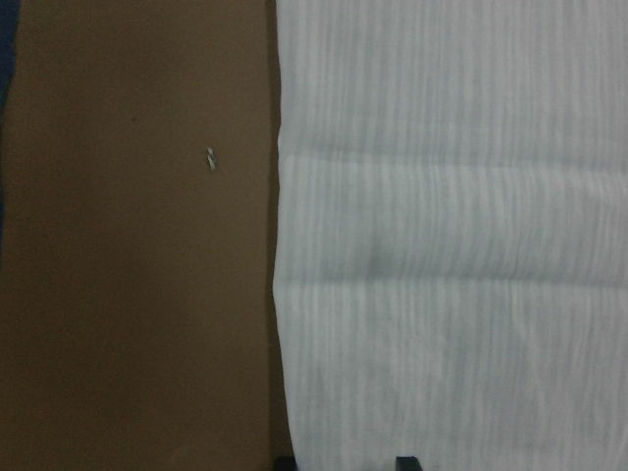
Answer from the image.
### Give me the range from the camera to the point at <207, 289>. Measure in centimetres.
15.8 centimetres

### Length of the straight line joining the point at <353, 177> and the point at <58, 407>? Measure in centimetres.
12.7 centimetres

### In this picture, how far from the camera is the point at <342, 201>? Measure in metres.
0.161 metres

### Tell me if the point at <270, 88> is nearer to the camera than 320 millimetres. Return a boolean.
True

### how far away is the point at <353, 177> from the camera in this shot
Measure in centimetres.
16.2 centimetres

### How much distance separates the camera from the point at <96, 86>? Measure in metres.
0.157 metres

